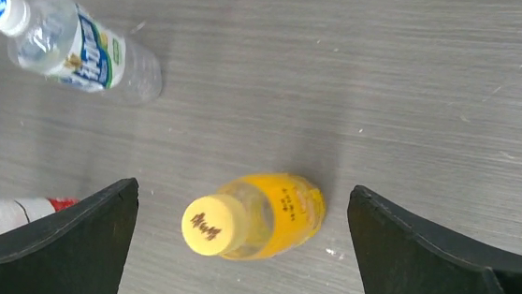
Query: How wide is the yellow cap near (215, 219), for grasping purposes (m)?
Result: 0.034 m
Query: Is the yellow bottle near (259, 216) nearer the camera than the blue-labelled bottle near (57, 43), or is it the reverse?
Result: The yellow bottle
Query: What's the distance to the yellow cap near (215, 219) from the camera position (m)?
Result: 0.181 m
